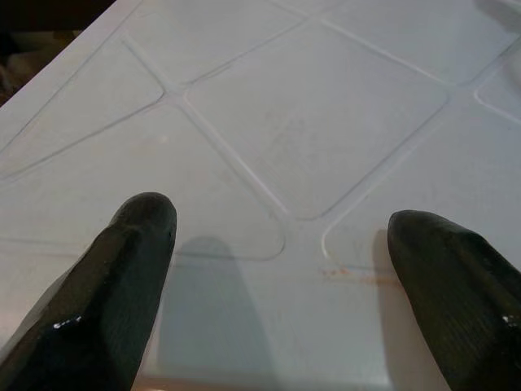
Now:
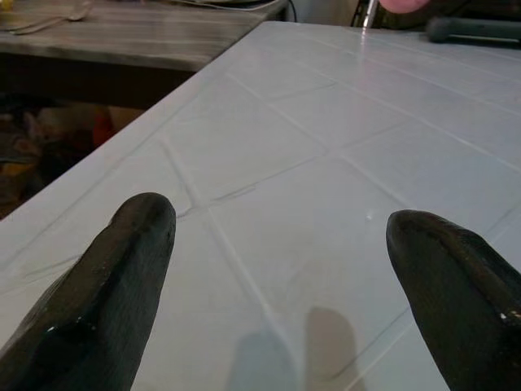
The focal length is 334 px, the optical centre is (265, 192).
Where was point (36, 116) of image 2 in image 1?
[5, 66]
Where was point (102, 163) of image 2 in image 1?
[63, 69]
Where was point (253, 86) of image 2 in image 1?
out of view
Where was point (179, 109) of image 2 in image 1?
[138, 4]
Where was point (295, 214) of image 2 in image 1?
[274, 83]
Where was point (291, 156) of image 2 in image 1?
[265, 30]
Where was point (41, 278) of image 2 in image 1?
[20, 178]
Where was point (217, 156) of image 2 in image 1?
[186, 43]
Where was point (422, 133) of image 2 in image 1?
out of view
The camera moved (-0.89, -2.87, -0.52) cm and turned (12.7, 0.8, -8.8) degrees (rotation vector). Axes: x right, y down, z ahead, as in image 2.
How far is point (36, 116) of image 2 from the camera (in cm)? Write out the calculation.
In image 1: (5, 66)
Lens distortion: small
With the camera's turn undone = (5, 66) rotated by (-12.7, -0.8, 8.8) degrees = (31, 109)
Disparity in y = 109 - 116 = -7 px, too small to triangulate
Depth by eye ~ 118.8 cm
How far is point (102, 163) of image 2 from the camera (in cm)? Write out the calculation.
In image 1: (63, 69)
Lens distortion: small
With the camera's turn undone = (63, 69) rotated by (-12.7, -0.8, 8.8) degrees = (84, 120)
Disparity in y = 120 - 163 = -43 px
Pixels from centre = 120 - 192 = -72 px
Depth = (focal length * move down - pixels from centre * move ahead) / disparity = (334 * (-2.87) - (-72) * (-0.52)) / (-43) = (-958.58 - 37.44) / (-43) = -996.02 / (-43) = 23.2 cm
